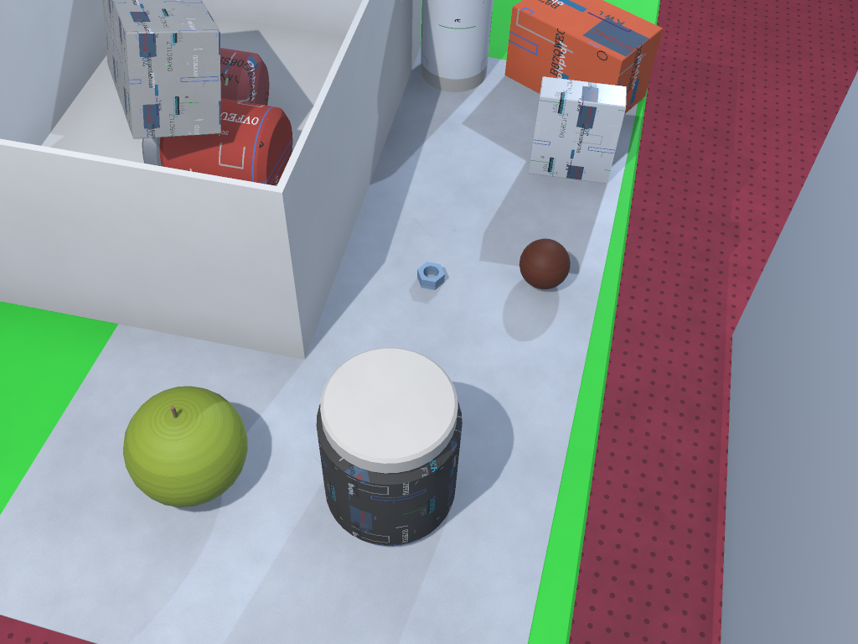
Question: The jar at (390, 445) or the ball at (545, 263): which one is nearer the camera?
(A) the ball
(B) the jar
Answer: (B)

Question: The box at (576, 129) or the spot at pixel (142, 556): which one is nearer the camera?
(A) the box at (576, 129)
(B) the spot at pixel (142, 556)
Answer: (B)

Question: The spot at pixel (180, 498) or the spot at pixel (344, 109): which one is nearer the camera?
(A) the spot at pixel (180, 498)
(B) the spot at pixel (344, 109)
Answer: (A)

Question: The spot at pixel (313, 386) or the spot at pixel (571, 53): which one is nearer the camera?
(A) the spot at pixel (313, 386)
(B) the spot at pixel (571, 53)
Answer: (A)

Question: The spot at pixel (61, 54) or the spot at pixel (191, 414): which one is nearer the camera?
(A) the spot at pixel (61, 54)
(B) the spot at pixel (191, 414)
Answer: (B)

